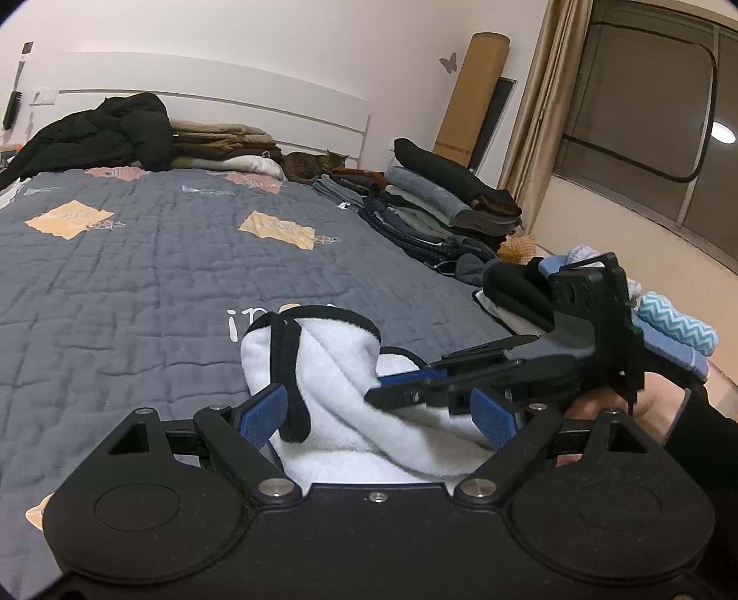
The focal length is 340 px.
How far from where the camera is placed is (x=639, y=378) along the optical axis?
0.559 ft

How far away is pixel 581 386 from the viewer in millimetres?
200

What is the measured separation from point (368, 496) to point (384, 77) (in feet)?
7.034

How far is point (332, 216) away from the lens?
1.070m

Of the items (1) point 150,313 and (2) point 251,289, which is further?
(2) point 251,289

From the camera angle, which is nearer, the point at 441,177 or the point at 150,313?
the point at 150,313

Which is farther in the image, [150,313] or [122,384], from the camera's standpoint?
[150,313]

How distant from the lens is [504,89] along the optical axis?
5.588 feet

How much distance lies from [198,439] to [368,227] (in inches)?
40.98

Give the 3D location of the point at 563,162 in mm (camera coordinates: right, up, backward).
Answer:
(1012, 772, -1574)

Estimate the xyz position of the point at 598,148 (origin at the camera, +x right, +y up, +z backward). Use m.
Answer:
(1.169, 0.824, -1.418)

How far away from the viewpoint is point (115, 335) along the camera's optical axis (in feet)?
1.012

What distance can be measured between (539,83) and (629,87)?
54.5cm

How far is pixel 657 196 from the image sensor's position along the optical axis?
1204 millimetres

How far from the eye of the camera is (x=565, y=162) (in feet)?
5.151

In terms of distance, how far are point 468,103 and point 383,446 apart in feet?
6.998

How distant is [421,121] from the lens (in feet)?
6.517

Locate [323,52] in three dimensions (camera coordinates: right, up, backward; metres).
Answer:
(-0.293, 1.329, -1.449)

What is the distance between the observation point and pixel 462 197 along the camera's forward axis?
0.822m

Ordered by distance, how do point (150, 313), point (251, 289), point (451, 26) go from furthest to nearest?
point (451, 26) → point (251, 289) → point (150, 313)

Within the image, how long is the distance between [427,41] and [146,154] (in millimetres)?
1766

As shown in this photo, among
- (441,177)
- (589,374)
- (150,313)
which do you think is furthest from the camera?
(441,177)

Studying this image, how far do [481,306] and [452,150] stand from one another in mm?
1549
